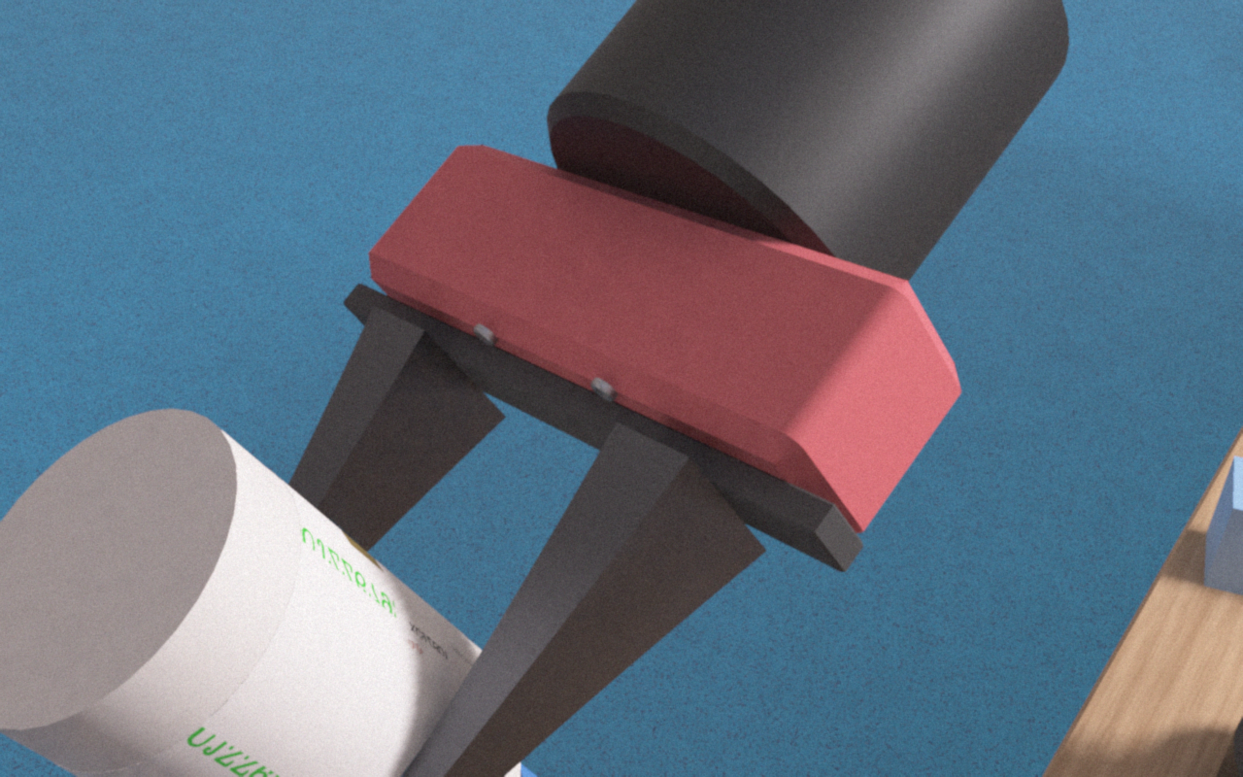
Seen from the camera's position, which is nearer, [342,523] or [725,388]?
[725,388]

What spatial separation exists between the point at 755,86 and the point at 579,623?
94mm

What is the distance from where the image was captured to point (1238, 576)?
2.221 ft

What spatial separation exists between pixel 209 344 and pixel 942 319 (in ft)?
3.796

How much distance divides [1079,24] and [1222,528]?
3096 millimetres

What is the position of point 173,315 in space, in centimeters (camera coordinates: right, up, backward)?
(-69.7, 11.4, -245.5)

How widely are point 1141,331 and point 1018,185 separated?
47.9 centimetres

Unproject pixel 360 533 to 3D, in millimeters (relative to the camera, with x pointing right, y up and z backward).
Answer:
(-50, -28, -301)

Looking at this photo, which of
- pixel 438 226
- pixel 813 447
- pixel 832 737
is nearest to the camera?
pixel 813 447

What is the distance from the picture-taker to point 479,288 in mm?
296

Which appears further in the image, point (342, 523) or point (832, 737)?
point (832, 737)

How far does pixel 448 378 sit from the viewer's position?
0.304 m

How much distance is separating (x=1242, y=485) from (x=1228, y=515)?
0.053ft

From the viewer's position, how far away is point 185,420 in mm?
242

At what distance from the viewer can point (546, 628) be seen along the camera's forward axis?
0.813 feet

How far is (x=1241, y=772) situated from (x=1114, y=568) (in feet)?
5.239

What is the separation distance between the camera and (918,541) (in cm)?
211.9

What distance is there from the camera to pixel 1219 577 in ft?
2.232

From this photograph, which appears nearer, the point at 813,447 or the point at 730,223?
the point at 813,447

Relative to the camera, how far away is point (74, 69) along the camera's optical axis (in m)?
3.114

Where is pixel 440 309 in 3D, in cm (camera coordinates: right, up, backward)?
(-3.5, 1.5, -30.4)

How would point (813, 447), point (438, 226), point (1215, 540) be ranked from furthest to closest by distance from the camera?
point (1215, 540) > point (438, 226) > point (813, 447)

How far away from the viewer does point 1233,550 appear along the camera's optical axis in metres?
0.670
